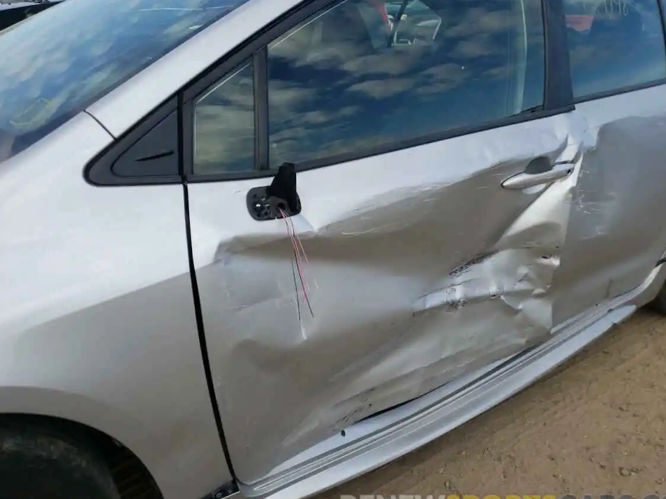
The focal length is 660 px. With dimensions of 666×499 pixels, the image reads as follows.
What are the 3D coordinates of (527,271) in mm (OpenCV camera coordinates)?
(628, 72, 2110)

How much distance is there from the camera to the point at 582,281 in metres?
2.37

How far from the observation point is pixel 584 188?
7.09ft

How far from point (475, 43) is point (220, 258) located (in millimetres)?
1117

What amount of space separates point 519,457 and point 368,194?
4.15ft

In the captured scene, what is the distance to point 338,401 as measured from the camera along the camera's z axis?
180cm

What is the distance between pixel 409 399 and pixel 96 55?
51.7 inches

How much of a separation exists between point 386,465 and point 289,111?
4.23 ft

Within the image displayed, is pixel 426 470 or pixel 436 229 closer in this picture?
pixel 436 229

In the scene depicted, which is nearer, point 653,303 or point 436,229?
point 436,229

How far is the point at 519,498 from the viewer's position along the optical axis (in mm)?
2204

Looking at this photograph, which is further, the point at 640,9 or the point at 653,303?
the point at 653,303

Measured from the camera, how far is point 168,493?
1.58 m

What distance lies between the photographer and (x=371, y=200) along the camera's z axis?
169 cm

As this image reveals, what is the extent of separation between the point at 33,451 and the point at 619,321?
2.23 meters

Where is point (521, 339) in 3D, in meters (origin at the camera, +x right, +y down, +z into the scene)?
(0.63, 0.30, 2.20)

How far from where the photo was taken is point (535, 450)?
2.39 metres

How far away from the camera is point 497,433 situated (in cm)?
247

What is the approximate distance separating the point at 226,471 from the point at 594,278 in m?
1.53

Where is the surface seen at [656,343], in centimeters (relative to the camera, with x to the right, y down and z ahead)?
(151, 44, 304)

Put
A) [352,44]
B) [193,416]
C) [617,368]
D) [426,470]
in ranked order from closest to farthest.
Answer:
1. [193,416]
2. [352,44]
3. [426,470]
4. [617,368]

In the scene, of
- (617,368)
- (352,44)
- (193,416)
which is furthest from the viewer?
(617,368)

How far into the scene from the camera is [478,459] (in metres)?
2.35
